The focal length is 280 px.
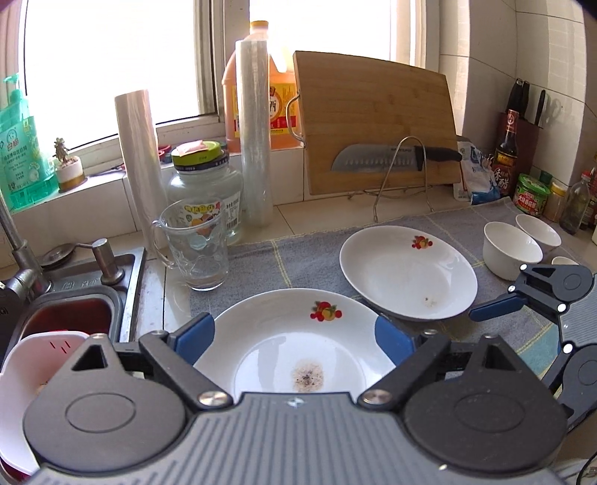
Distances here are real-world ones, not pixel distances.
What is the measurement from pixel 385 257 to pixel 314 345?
179 mm

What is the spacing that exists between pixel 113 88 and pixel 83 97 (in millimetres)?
77

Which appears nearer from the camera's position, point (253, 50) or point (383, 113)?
point (253, 50)

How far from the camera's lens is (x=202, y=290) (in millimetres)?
336

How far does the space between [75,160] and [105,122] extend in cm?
13.1

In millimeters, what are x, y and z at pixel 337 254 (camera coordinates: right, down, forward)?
(60, 6, 391)

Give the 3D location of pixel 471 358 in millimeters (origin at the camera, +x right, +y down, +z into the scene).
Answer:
(56, 34, 71)

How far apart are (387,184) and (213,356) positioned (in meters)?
0.401

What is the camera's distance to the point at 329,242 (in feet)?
1.358

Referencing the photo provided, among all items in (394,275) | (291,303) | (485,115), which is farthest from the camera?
(485,115)

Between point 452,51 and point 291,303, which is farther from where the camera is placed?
point 452,51

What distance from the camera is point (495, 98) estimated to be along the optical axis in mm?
536

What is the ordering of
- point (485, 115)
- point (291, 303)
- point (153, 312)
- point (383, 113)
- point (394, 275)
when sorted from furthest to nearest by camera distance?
point (485, 115) → point (383, 113) → point (394, 275) → point (153, 312) → point (291, 303)

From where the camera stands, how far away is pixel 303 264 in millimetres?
378

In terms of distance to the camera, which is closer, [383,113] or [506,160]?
[383,113]

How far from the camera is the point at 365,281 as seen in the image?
336mm

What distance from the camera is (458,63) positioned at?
0.499 m

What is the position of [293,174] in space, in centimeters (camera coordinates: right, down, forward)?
(-0.4, -14.3, 51.0)

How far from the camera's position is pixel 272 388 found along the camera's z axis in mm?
220

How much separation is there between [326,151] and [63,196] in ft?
1.584

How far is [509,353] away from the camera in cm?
6.7

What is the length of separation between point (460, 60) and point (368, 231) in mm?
565

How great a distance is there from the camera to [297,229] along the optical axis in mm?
459
